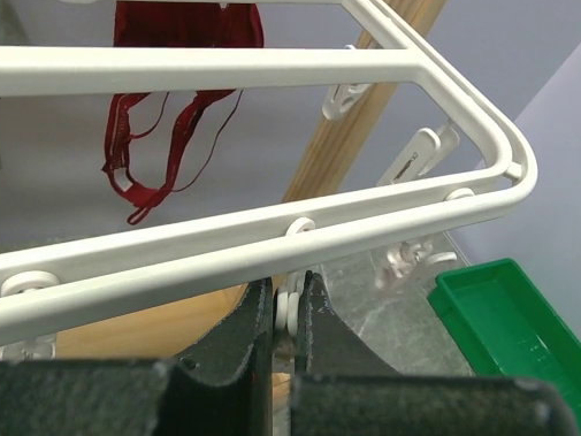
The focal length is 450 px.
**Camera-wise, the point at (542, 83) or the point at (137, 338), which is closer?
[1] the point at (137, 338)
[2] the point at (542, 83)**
[1] the point at (137, 338)

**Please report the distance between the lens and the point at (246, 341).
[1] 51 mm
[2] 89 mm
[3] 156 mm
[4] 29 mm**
[2] 89 mm

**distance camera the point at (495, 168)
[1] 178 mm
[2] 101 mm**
[1] 178 mm

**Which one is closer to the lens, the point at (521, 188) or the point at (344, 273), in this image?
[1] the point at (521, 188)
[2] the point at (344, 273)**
[1] the point at (521, 188)

